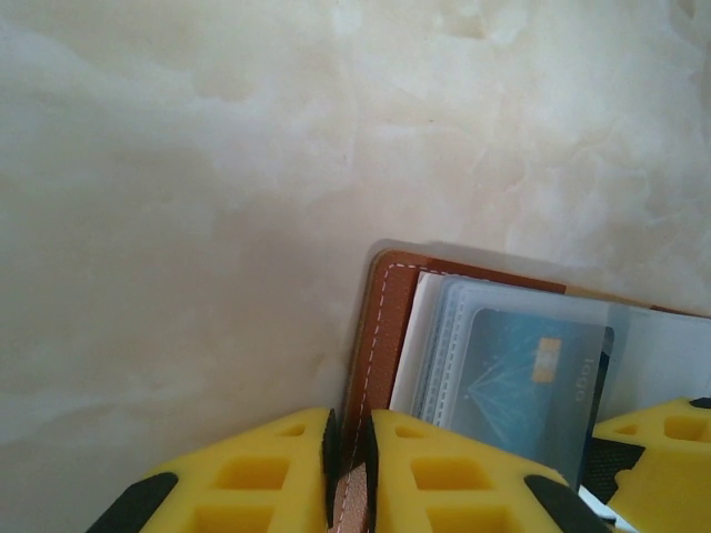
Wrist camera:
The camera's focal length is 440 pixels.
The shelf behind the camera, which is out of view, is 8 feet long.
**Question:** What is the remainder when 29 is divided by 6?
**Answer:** 5

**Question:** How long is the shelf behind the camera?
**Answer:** 8 feet

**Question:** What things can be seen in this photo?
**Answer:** Brown card holder, clear sleeves, blue card, yellow gripper parts, marbled surface

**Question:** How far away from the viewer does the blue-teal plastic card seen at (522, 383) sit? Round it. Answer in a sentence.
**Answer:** The blue-teal plastic card seen at (522, 383) sits about 10 centimeters away.

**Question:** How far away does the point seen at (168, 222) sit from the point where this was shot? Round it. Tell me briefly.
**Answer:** Close to 7 centimeters.

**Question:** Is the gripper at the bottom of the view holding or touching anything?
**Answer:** Its fingertips are at the edge of the brown card holder and appear to be pinching it.

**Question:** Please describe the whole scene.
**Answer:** An open brown leather card holder with white stitching lies on a cream, marbled surface. A blue card with a chip sits in one of its clear plastic sleeves. Yellow gripper fingers with black tips reach in from the bottom, and another yellow and black part is at the right.

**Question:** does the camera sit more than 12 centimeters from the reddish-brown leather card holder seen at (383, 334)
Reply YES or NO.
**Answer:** NO

